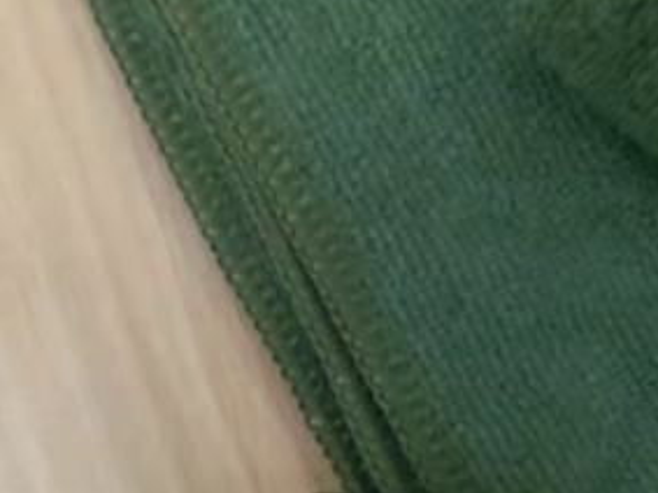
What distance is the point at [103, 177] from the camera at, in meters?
0.150 m
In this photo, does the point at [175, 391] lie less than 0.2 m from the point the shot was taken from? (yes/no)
yes
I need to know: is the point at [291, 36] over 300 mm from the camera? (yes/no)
no
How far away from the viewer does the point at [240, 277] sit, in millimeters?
143 mm
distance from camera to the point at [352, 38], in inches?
5.6 in
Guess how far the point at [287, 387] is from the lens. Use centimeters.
14.4 cm
